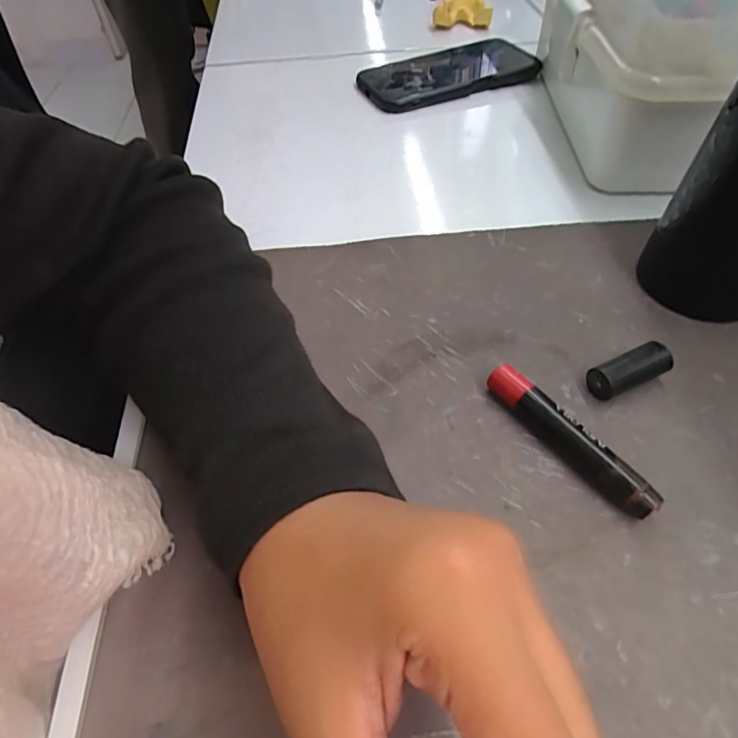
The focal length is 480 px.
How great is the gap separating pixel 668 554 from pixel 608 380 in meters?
0.081

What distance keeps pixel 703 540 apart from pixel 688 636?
41mm

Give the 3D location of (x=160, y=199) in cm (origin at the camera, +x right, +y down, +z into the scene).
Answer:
(-9.9, -8.0, 22.5)

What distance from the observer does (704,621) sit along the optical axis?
18.2 centimetres

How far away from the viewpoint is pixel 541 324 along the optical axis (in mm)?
278

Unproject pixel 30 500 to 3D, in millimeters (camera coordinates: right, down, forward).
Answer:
(-102, 39, 143)

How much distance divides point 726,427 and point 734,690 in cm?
11.6

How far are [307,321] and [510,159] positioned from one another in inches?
16.19

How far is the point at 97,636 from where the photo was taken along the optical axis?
183mm

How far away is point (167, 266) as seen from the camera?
0.671 ft

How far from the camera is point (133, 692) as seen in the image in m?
0.173

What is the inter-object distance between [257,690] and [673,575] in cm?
16.8

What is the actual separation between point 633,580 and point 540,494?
0.153 ft

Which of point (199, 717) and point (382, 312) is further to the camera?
point (382, 312)

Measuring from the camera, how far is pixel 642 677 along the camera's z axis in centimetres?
17.2

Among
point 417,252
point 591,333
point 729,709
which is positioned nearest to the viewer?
point 729,709

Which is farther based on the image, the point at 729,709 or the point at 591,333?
the point at 591,333

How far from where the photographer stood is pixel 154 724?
16.8cm

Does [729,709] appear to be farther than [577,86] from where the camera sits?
No

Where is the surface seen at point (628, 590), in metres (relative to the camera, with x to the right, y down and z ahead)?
(0.104, 0.088, 0.190)

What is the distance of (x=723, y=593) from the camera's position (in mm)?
188

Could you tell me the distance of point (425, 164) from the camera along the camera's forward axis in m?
0.563

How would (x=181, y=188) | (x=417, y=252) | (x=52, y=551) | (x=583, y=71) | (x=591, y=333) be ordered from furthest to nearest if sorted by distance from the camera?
(x=583, y=71) > (x=417, y=252) > (x=591, y=333) > (x=181, y=188) > (x=52, y=551)
